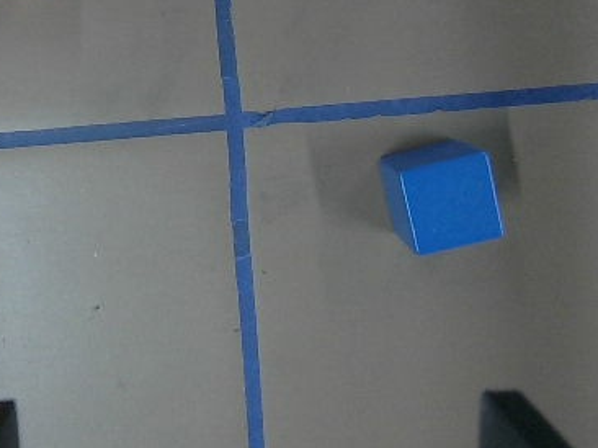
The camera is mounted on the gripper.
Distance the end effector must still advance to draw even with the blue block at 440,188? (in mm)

Roughly 252 mm.

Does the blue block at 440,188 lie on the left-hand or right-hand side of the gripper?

Right, no doubt.

